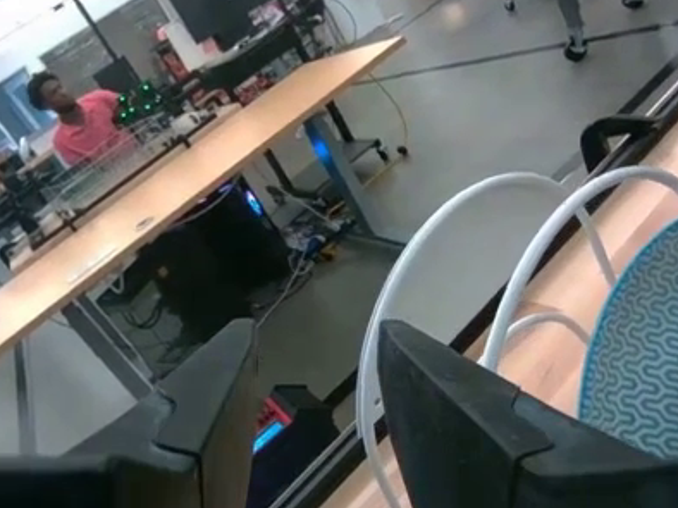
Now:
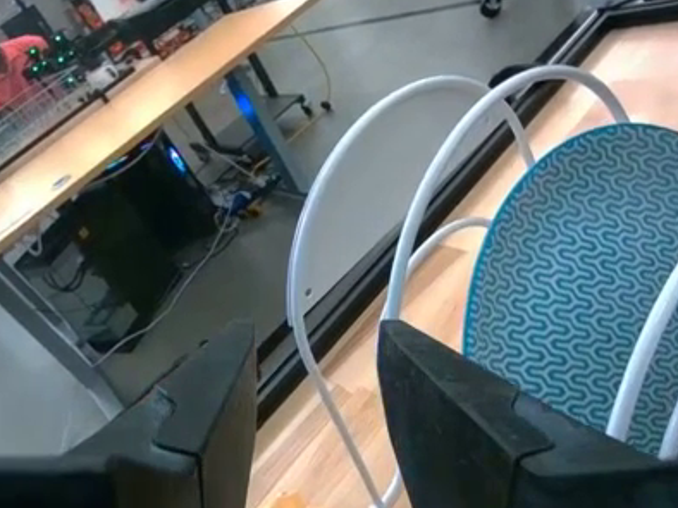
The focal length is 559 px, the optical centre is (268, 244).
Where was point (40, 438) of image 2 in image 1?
hidden
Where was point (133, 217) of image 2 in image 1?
[209, 258]
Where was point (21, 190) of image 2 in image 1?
[107, 229]
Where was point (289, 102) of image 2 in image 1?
[365, 147]
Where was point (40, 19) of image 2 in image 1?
[129, 69]
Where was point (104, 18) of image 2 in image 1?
[188, 67]
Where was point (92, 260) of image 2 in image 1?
[168, 298]
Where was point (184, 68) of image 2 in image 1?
[264, 115]
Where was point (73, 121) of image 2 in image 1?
[156, 165]
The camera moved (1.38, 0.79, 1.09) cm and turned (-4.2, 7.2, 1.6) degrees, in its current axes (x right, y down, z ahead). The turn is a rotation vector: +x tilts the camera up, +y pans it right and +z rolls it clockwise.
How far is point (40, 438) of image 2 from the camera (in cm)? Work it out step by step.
In image 1: hidden, so can't triangulate
Depth by eye ≈ 215.4 cm
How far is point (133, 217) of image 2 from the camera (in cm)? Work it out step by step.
In image 1: (209, 258)
Lens distortion: small
Without the rotation = (209, 258) rotated by (4.2, -7.2, -1.6) degrees = (136, 219)
Parallax in x = 136 - 133 = 3 px, too small to triangulate
Depth by eye ≈ 238.9 cm
